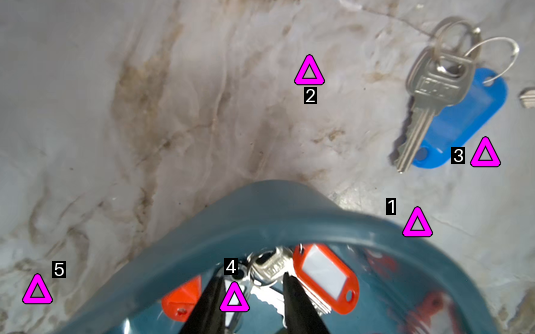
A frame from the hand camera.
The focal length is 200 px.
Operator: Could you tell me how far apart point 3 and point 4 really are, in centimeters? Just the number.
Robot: 14.9
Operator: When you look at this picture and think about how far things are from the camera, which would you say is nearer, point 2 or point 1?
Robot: point 2
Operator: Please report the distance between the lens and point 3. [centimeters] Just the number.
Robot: 11.0
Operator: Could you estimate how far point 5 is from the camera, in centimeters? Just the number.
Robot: 10.5
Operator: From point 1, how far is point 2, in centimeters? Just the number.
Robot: 9.7
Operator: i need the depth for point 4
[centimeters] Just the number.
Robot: 11.0
